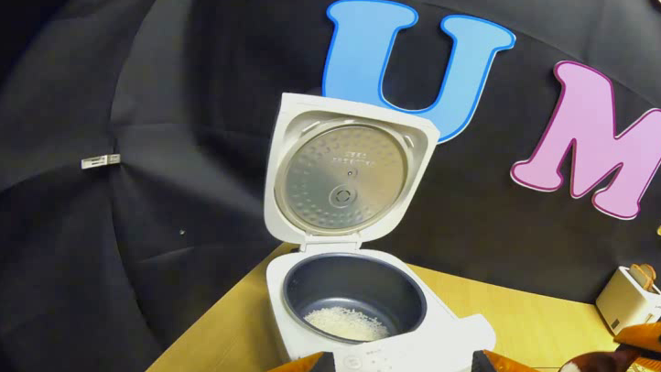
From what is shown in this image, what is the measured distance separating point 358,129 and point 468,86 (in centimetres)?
22.7

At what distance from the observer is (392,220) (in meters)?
0.490

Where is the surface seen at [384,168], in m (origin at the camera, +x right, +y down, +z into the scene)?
(0.079, -0.031, 0.434)

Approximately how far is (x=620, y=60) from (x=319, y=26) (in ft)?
1.833

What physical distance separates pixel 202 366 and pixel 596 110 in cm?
81.0

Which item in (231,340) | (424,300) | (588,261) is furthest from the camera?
(588,261)

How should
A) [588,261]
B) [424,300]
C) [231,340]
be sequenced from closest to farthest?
[424,300] → [231,340] → [588,261]

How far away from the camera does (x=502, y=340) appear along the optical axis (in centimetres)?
43.9

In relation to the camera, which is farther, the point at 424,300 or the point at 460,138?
the point at 460,138

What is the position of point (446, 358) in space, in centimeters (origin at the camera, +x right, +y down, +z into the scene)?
(10.5, 19.1, 22.3)

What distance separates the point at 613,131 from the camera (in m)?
0.342

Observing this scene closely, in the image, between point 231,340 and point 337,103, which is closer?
point 337,103

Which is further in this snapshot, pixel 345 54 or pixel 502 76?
pixel 345 54

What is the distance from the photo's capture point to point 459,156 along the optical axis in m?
0.504

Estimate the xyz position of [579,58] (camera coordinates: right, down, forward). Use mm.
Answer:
(395, -282, 327)

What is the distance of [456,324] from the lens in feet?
0.875

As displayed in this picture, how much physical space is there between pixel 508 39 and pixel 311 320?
24.64 inches

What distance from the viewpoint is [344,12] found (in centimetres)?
45.6

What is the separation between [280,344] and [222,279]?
533 mm

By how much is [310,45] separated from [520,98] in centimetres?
39.5

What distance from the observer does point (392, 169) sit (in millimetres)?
440

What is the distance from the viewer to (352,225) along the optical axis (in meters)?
0.475

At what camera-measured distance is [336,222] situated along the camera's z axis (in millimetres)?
463
